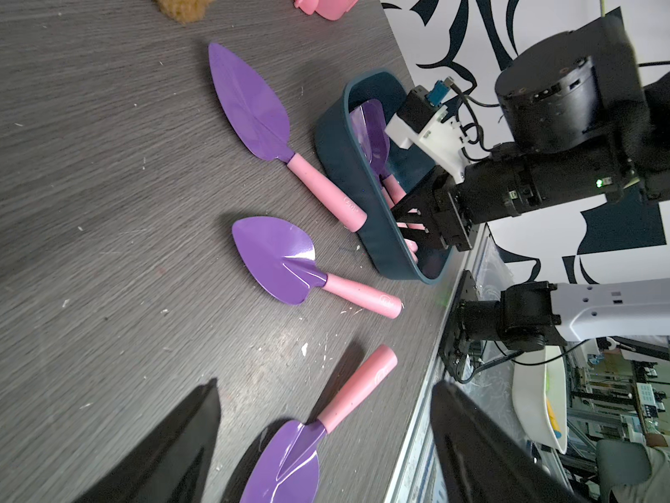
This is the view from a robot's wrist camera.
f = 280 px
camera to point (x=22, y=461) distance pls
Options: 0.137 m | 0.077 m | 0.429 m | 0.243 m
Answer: 0.137 m
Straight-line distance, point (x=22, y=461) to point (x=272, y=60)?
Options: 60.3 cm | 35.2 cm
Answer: 35.2 cm
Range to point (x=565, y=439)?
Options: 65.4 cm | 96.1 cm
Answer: 65.4 cm
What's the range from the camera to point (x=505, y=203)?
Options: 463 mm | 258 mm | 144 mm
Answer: 258 mm
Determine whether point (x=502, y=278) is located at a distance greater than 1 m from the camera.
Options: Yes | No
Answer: No
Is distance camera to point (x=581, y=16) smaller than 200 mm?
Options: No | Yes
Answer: No
